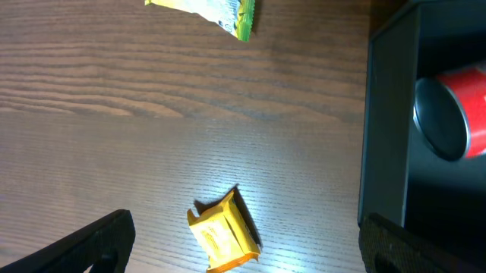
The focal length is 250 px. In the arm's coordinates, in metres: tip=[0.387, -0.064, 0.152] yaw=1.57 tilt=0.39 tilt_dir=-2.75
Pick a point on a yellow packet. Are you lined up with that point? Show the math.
Yellow packet: at (220, 230)
Spot straight below the gripper: (268, 154)
Gap right in the image ~ -0.044 m
Gap up in the image ~ -0.074 m
Image right, in the arm's axes = (cos(yaw), sin(yaw)) = (cos(1.57), sin(1.57)) = (0.001, 1.000)
Image up, in the arm's axes = (-sin(yaw), cos(yaw)) = (-1.000, 0.001)
Move = gap right * image right + gap up * image up = -0.044 * (0.001, 1.000) + (-0.074) * (-1.000, 0.001) = (0.074, -0.044) m
Target = tip + move = (0.387, -0.064) + (0.074, -0.044) = (0.461, -0.108) m
Length of the move = sqrt(0.074**2 + (-0.044)**2) = 0.086 m
Lined up (within 0.02 m)? 0.086 >= 0.02, so no
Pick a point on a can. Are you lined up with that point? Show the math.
Can: at (449, 105)
Spot straight below the gripper: (268, 154)
Gap right in the image ~ 0.129 m
Gap up in the image ~ 0.050 m
Image right, in the arm's axes = (cos(yaw), sin(yaw)) = (cos(1.57), sin(1.57)) = (0.001, 1.000)
Image up, in the arm's axes = (-sin(yaw), cos(yaw)) = (-1.000, 0.001)
Move = gap right * image right + gap up * image up = 0.129 * (0.001, 1.000) + 0.050 * (-1.000, 0.001) = (-0.050, 0.129) m
Target = tip + move = (0.387, -0.064) + (-0.050, 0.129) = (0.337, 0.065) m
Length of the move = sqrt((-0.050)**2 + 0.129**2) = 0.138 m
Lined up (within 0.02 m)? 0.138 >= 0.02, so no
